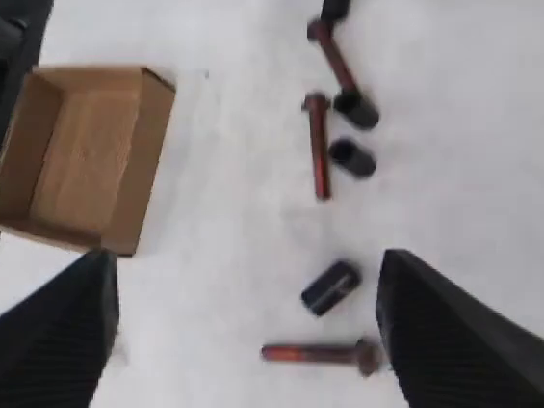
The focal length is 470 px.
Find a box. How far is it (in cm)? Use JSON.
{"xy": [77, 151], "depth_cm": 44.1}
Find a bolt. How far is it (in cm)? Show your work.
Pixel: (316, 355)
Edges: (278, 343), (381, 359)
Span in pixels = √((381 − 278)² + (359 − 343)²) = 104 px
Real span ≈ 6.1 cm
Distance from the camera = focal length × real span / span in pixels = 470 × 6.1 / 104 = 27.6 cm
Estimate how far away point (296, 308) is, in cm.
29.3
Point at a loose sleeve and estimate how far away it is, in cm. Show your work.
Pixel: (328, 286)
Edges: (307, 309), (356, 265)
Span in pixels = √((356 − 307)² + (309 − 265)²) = 66 px
Real span ≈ 3.8 cm
Distance from the camera = focal length × real span / span in pixels = 470 × 3.8 / 66 = 27.1 cm
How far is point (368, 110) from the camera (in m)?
0.284
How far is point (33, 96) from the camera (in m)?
0.456
